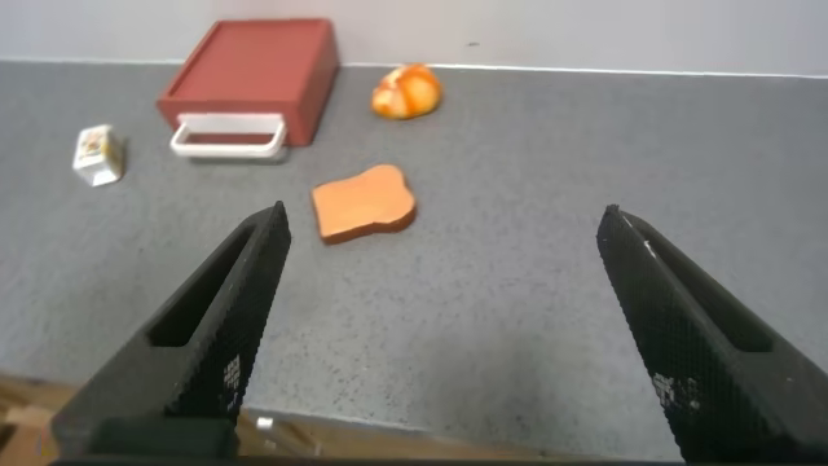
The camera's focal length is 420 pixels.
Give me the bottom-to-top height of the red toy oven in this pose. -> 8.1 cm
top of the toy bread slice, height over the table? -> 2.4 cm
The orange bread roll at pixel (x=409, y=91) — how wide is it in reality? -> 9.9 cm
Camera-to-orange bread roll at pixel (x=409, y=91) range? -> 59.9 cm
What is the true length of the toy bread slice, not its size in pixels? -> 11.4 cm
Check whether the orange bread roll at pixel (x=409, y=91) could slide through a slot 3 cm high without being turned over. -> no
